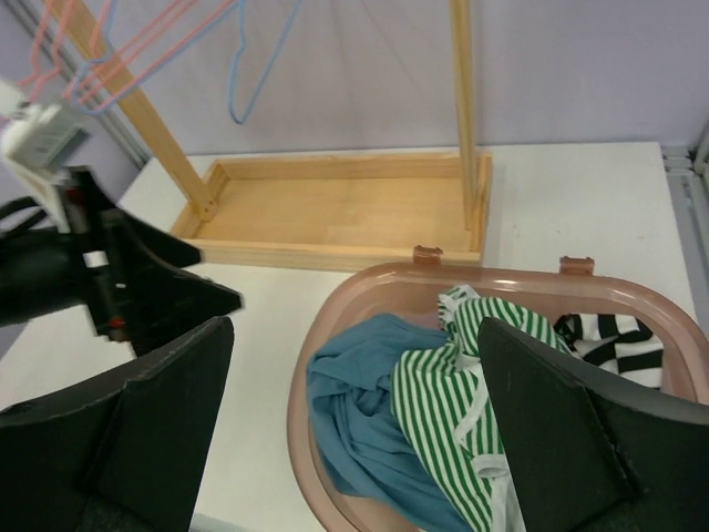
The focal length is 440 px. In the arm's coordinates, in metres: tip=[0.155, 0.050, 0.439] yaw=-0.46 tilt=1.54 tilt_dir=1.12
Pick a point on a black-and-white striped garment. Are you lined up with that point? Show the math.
Black-and-white striped garment: pixel (614, 343)
Where the gripper would land if lowered vertically: (445, 509)
Offset right in the picture ≈ 0.201 m
Offset up in the picture ≈ 0.151 m
Picture right, in the arm's axes = (cos(yaw), sin(yaw)) = (cos(-0.46), sin(-0.46)) = (0.896, -0.444)
Picture up, in the arm's axes = (-sin(yaw), cos(yaw)) = (0.444, 0.896)
Move = offset right * picture right + offset up * picture up = 0.201 * (0.896, -0.444) + 0.151 * (0.444, 0.896) = (0.247, 0.046) m
Target = tip + move = (0.155, 0.050) + (0.247, 0.046) = (0.402, 0.096) m
Length of the move = sqrt(0.247^2 + 0.046^2) = 0.251 m
Lined up (within 0.02 m)? 0.251 >= 0.02, so no
